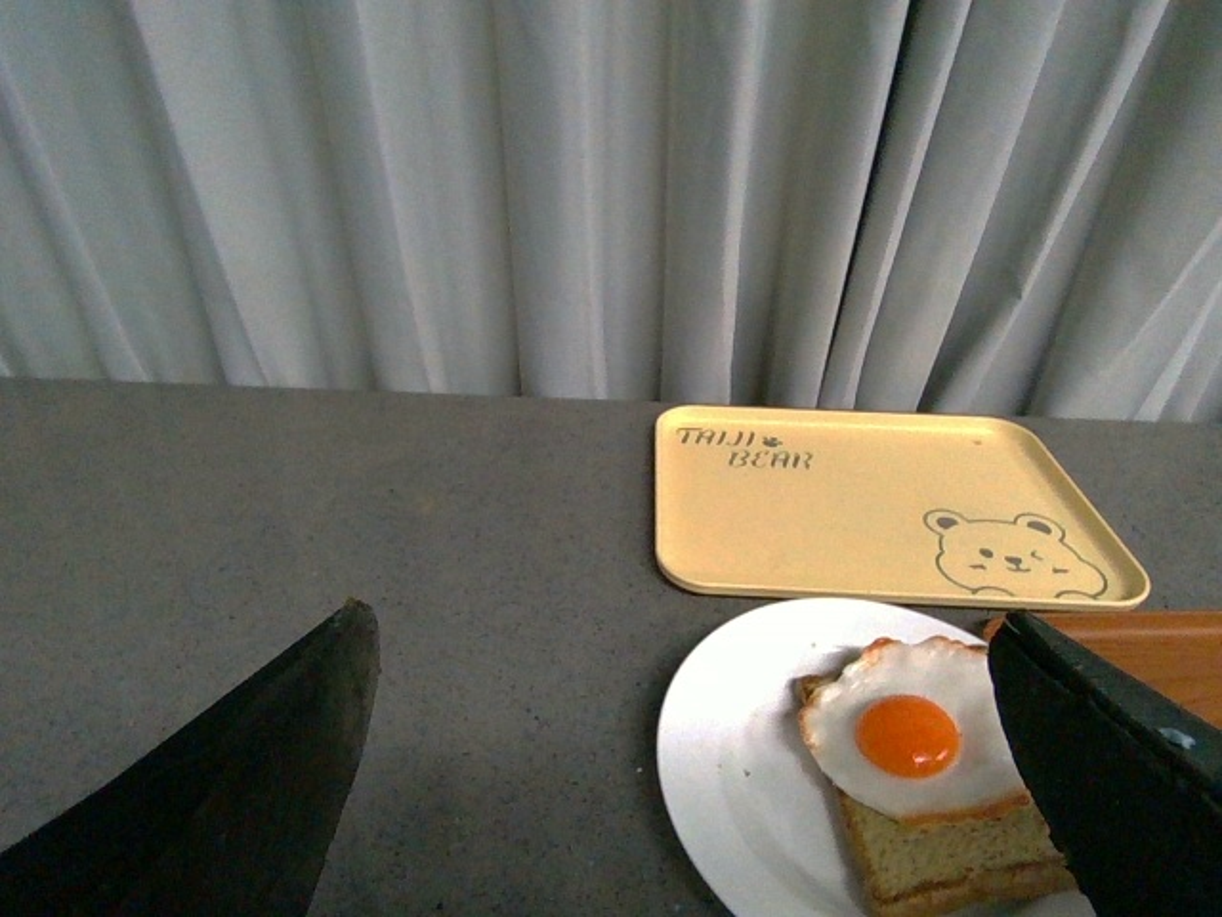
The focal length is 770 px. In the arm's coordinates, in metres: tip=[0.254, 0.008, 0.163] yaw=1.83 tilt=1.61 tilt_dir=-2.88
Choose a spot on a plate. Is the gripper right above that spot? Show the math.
Plate: at (736, 767)
Spot straight below the gripper: below the picture
Offset right in the picture ≈ 0.057 m
Offset up in the picture ≈ 0.172 m
Picture right, in the arm's axes = (cos(yaw), sin(yaw)) = (cos(1.83), sin(1.83)) = (-0.256, 0.967)
Picture up, in the arm's axes = (-sin(yaw), cos(yaw)) = (-0.967, -0.256)
Move = offset right · picture right + offset up · picture up = 0.057 · (-0.256, 0.967) + 0.172 · (-0.967, -0.256) = (-0.181, 0.011) m
Goal = tip + move = (0.254, 0.008) + (-0.181, 0.011) = (0.073, 0.019) m
Length of the move = √((-0.181)² + 0.011²) = 0.181 m
Lined up (within 0.02 m)? 0.181 ≥ 0.02, so no
